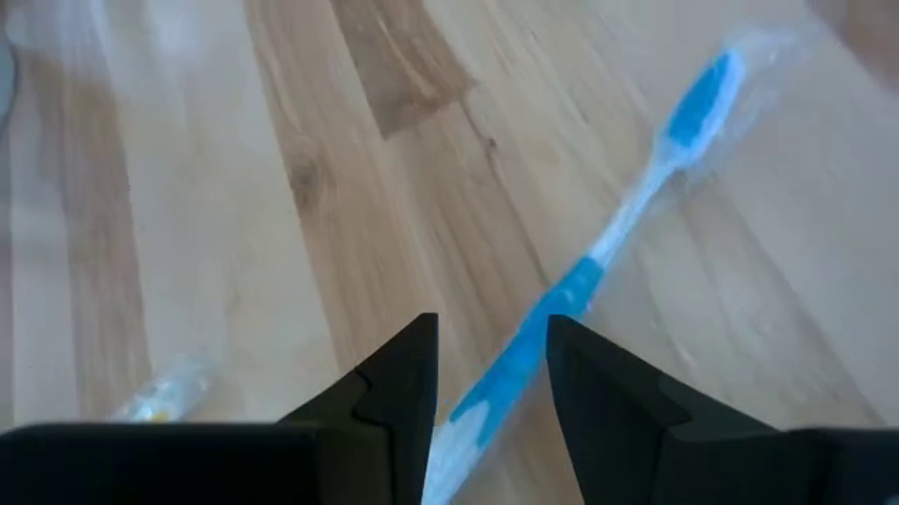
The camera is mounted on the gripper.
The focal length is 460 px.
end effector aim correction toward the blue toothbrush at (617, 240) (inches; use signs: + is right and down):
(1.5, -0.5)
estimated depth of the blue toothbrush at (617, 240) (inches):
5.2
